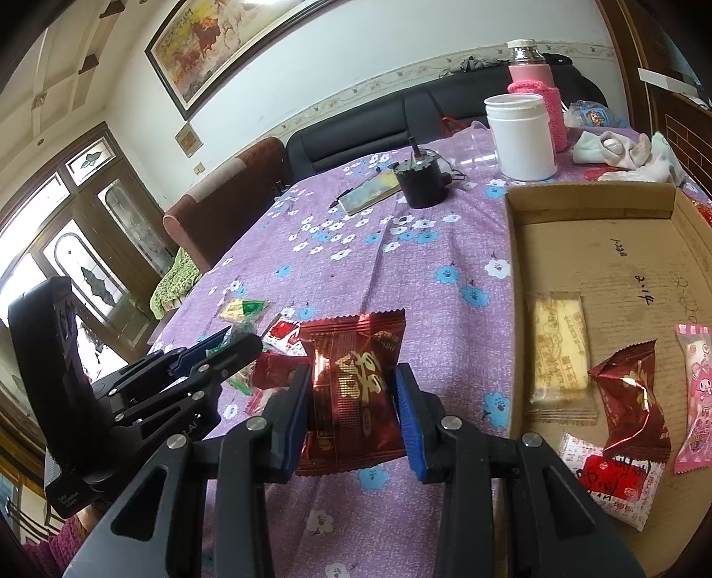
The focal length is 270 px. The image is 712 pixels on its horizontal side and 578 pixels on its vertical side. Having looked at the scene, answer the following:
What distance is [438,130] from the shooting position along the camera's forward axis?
1081 millimetres

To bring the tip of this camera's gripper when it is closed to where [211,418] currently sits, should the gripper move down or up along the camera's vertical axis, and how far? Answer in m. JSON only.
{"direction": "down", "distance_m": 0.022}

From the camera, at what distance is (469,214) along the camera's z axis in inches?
10.74

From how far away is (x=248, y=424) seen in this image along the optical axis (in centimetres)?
7.4

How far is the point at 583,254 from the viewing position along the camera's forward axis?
0.16m

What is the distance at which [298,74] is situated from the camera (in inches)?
50.76

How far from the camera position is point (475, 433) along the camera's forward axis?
0.226ft

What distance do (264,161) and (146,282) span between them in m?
2.28

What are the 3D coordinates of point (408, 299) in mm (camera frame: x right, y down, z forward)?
(47, 0, 231)

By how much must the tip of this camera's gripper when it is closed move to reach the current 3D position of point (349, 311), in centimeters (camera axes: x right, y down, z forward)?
(-0.4, -2.6, 12.4)

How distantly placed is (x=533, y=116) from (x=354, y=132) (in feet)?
4.29

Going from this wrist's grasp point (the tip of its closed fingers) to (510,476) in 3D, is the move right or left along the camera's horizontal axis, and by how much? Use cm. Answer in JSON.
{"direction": "right", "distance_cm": 4.5}

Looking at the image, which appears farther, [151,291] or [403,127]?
[151,291]

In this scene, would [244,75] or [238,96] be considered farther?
[238,96]

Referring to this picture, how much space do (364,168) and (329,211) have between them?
0.17 m

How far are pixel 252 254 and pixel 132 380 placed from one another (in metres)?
0.37

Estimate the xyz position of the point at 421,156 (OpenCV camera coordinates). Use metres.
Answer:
(0.087, -0.183, 0.310)

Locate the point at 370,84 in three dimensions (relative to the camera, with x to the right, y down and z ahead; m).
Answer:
(0.096, -1.263, 1.240)

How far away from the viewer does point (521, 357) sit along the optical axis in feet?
0.41

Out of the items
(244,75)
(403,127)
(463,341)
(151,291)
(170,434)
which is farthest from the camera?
(151,291)

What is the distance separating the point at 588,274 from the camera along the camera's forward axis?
0.15 m

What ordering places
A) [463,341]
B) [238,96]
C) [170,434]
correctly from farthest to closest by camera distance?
[238,96] → [463,341] → [170,434]

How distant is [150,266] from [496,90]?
11.972 feet

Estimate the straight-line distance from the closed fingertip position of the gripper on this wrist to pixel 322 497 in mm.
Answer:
94

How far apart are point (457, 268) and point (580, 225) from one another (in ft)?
0.43

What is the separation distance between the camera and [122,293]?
7.648 ft
